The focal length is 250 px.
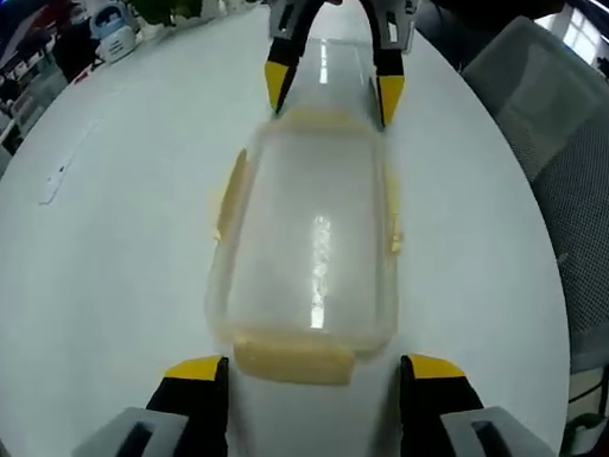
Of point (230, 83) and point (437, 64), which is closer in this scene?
point (230, 83)

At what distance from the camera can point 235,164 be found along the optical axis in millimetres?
191

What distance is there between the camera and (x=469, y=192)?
0.562 ft

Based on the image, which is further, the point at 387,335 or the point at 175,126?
the point at 175,126

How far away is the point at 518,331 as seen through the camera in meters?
0.115

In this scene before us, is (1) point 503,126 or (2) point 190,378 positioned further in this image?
(1) point 503,126

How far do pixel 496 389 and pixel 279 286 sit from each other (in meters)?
0.159

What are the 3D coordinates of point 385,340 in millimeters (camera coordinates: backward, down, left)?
(-125, 62, -44)

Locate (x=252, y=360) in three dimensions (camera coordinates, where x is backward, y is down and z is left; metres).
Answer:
(-0.122, 0.071, 0.030)

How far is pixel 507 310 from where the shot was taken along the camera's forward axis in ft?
0.406

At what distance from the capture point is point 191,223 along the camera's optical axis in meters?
0.168

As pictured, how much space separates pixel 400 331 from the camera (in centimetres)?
12.7

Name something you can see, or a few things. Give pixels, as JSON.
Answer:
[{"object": "clear plastic food container", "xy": [308, 239]}, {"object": "grey mesh chair", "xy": [592, 167]}, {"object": "white table", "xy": [106, 251]}]

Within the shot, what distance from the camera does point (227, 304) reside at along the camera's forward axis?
0.140 metres

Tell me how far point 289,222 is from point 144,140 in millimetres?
203

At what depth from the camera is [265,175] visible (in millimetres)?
184

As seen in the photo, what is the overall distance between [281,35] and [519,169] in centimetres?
26.3

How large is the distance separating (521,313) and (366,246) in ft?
0.424
